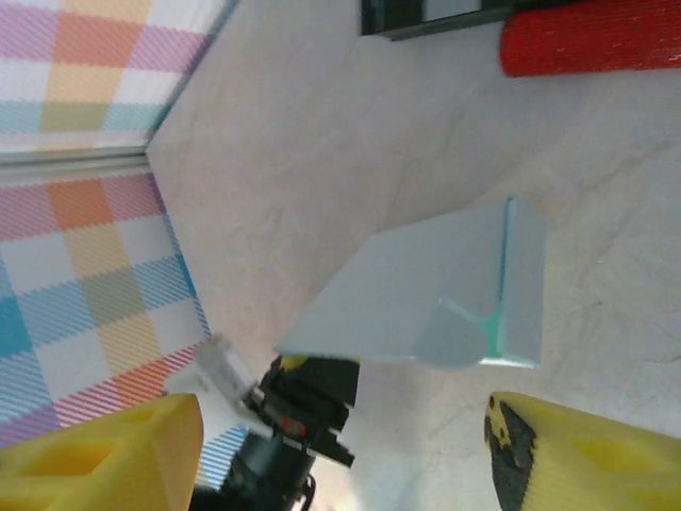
Seen from the wrist camera, the red glittery cylinder at (590, 36) sits off the gripper axis vertically, at 81 mm up.
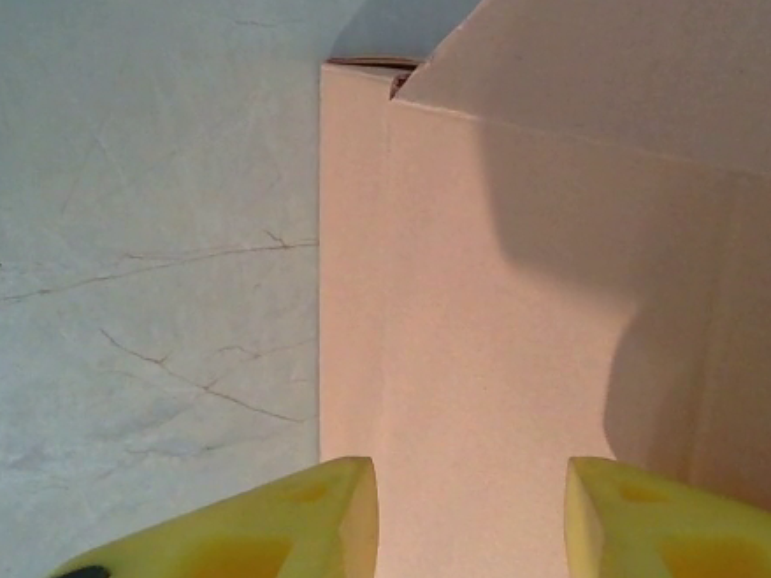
Seen from the wrist camera, the matte paper box at (654, 227) sits off the gripper axis vertically, at 34 mm up.
